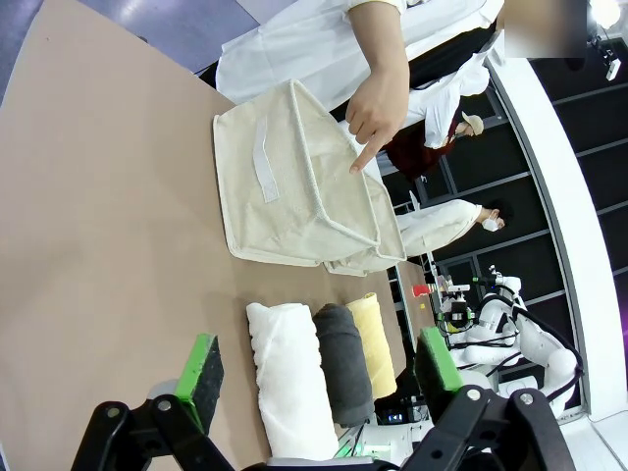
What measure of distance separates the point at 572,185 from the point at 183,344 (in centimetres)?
422.2

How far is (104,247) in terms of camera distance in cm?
27.3

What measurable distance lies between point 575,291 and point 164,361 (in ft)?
13.547

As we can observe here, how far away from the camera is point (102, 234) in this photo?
0.901 feet

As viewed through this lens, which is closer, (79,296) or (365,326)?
(79,296)

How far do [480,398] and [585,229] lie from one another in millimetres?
4238

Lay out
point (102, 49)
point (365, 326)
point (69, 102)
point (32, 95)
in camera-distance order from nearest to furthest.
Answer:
point (32, 95) → point (69, 102) → point (102, 49) → point (365, 326)

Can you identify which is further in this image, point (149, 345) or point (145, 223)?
point (145, 223)

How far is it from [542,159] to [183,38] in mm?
3696

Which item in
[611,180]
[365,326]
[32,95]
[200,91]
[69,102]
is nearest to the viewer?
[32,95]

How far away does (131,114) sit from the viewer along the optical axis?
0.339m

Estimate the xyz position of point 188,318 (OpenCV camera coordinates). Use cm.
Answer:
(-12.8, 7.9, 34.5)

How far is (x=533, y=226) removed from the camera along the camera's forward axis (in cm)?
351.2

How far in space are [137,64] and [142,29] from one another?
1.437 metres

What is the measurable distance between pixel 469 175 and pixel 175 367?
407.7 cm

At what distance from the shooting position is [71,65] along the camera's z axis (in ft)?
0.872

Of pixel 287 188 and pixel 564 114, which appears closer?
pixel 287 188

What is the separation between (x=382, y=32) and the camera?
476mm

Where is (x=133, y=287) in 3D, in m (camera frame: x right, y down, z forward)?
(-0.162, 0.042, 0.292)

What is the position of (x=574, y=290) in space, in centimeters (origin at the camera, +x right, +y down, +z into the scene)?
(286.7, 54.3, 313.3)

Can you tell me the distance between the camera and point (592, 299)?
3.006m

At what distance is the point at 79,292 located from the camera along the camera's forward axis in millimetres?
238

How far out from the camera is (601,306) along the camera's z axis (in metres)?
2.949
